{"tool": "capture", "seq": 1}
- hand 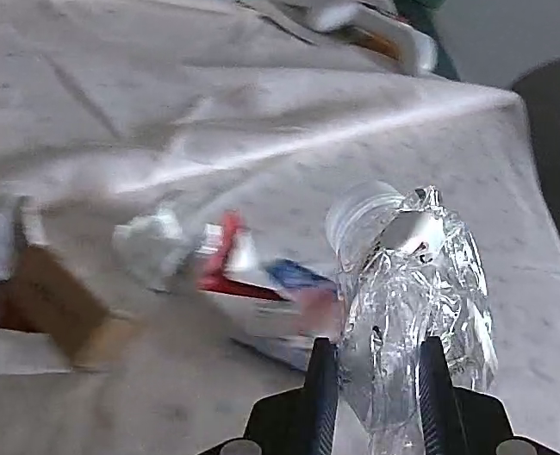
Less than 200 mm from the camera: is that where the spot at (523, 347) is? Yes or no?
No.

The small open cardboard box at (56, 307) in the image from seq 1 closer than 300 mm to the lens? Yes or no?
Yes.

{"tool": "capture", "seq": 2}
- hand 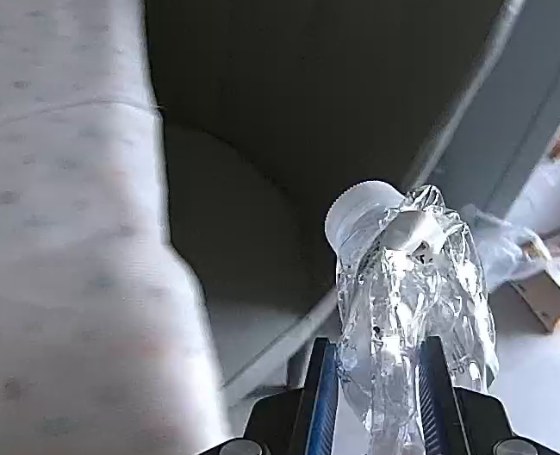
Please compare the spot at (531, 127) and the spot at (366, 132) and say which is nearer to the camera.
spot at (366, 132)

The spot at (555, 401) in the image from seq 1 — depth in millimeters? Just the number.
268

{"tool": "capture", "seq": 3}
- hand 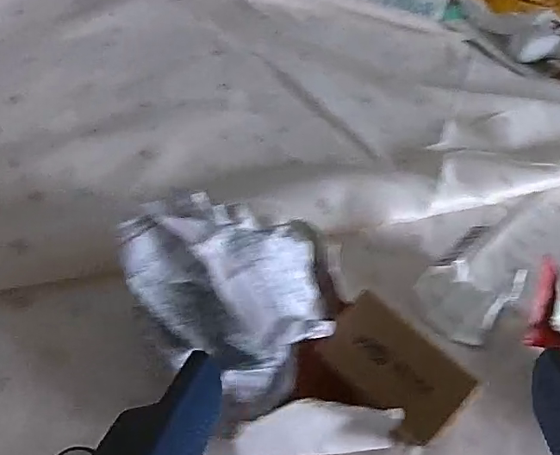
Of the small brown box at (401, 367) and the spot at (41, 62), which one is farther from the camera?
spot at (41, 62)

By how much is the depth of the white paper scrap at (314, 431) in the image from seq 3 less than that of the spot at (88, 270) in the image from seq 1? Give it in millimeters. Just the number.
107

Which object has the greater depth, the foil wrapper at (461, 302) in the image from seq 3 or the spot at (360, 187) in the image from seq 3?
spot at (360, 187) in the image from seq 3

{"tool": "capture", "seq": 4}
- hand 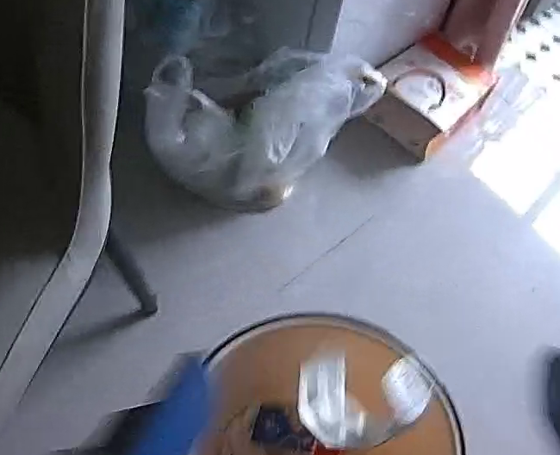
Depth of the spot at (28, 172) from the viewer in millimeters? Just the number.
467

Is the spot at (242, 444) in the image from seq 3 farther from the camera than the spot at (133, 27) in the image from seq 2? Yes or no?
No.

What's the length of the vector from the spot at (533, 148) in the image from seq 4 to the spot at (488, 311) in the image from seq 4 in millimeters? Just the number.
483

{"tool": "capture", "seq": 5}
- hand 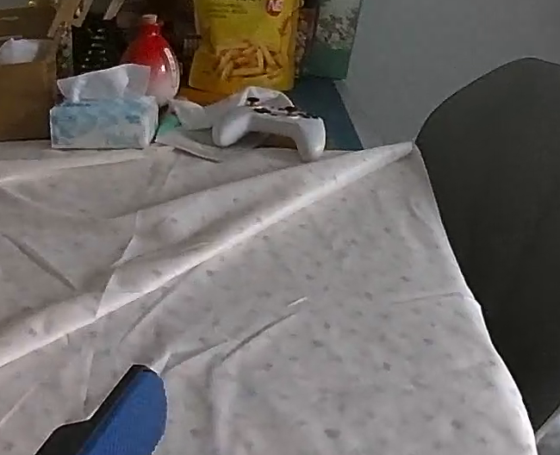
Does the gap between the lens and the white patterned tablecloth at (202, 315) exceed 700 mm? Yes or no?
No.

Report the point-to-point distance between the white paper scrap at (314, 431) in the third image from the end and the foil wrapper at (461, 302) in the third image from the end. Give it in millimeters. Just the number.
90

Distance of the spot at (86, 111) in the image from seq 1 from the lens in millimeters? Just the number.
330

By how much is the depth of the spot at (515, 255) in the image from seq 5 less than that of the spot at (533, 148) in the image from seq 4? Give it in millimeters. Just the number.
382

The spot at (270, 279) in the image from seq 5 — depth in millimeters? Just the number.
478

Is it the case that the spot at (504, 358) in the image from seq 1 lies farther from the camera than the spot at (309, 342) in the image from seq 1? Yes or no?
Yes.

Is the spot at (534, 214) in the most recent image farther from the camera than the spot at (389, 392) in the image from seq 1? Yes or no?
Yes.

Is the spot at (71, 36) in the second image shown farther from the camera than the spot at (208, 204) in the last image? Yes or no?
No.

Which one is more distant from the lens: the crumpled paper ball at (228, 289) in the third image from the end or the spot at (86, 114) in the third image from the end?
spot at (86, 114) in the third image from the end

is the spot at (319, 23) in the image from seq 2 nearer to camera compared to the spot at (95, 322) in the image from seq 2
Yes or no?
No.

